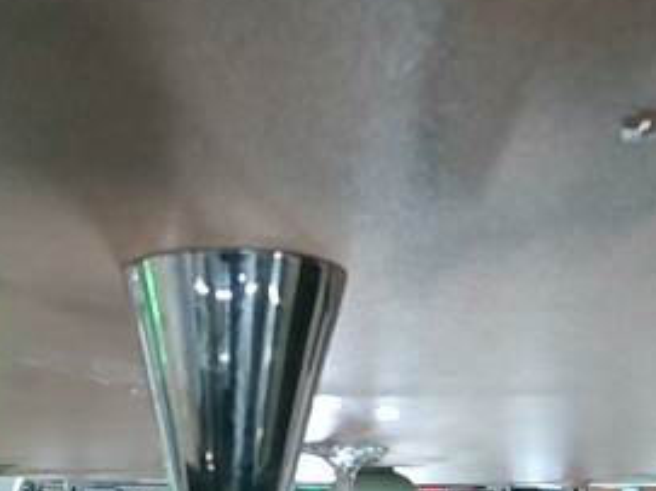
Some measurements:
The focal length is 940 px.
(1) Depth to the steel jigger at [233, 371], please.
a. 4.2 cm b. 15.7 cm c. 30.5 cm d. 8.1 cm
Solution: b. 15.7 cm
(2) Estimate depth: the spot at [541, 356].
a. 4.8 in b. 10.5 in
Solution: b. 10.5 in
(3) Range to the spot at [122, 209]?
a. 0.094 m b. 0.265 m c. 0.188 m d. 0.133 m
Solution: d. 0.133 m
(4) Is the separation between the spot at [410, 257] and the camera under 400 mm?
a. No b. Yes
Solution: b. Yes
